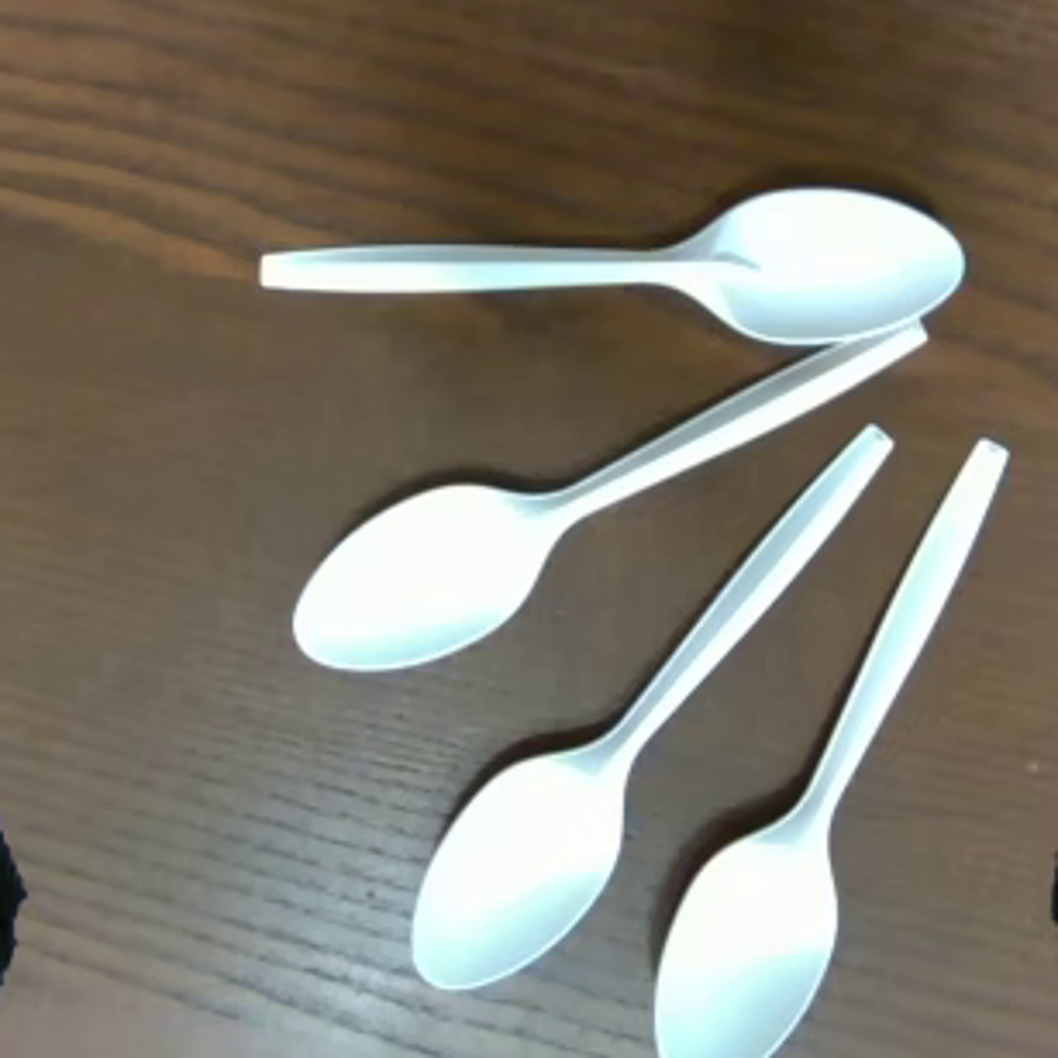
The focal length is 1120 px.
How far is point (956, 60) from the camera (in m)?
0.279
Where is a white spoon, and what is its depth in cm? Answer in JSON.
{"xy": [825, 263], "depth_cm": 27.0}
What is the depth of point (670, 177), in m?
0.279
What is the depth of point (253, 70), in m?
0.281
